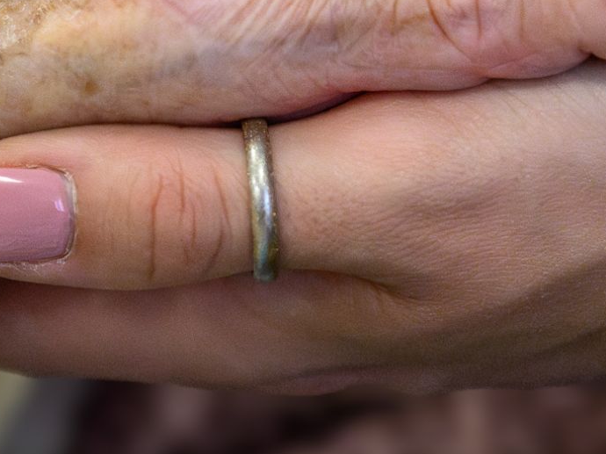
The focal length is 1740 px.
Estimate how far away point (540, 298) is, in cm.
20.6
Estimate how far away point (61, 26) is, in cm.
20.5
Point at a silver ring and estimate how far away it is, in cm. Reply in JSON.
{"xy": [260, 202], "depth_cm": 19.9}
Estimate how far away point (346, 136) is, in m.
0.20
